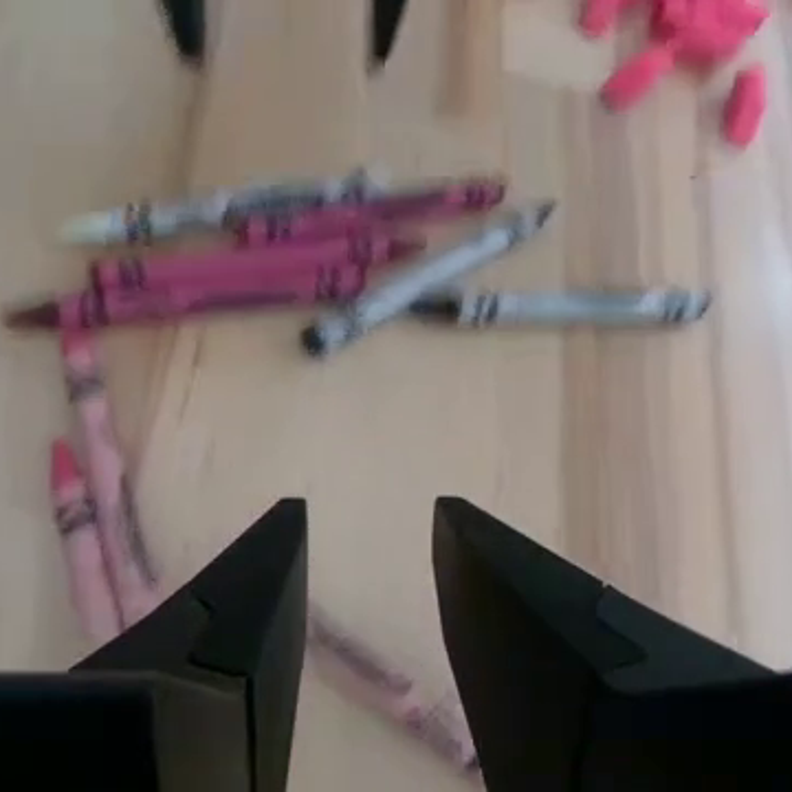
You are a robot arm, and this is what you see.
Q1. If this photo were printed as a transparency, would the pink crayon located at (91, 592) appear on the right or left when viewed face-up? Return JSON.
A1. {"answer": "left"}

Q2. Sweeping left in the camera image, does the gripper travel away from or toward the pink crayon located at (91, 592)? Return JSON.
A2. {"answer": "toward"}

